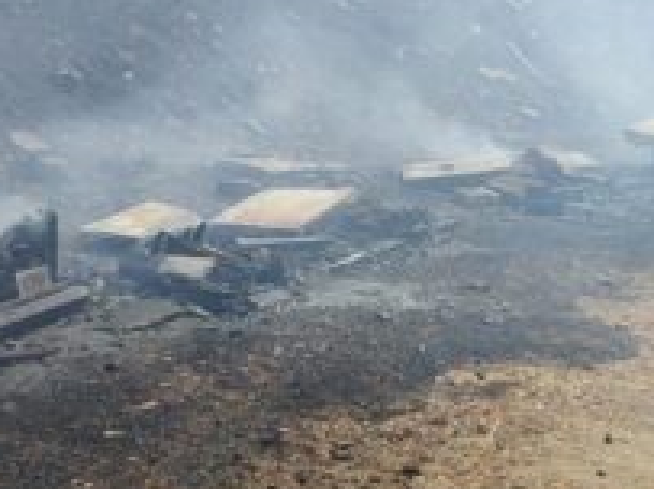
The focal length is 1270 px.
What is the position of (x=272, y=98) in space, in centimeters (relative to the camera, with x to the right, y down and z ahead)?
(-68, -183, 1568)

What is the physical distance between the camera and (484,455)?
6.54m

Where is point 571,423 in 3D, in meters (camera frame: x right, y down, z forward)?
(1.33, 0.97, 7.01)

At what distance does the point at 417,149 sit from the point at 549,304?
615 cm

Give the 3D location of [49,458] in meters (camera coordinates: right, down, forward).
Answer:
(-1.41, 1.08, 6.54)

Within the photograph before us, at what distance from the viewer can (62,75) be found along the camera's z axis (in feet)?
47.1

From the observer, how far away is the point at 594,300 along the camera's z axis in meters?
9.56

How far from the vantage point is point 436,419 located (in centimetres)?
707

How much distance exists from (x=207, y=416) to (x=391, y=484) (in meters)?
1.36

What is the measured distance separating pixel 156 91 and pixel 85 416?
8283 millimetres

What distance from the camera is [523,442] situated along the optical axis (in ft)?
22.0

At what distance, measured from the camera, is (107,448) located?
667cm

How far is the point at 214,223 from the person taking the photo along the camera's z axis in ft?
35.6

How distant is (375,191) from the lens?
43.0 feet

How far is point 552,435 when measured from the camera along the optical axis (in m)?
6.81
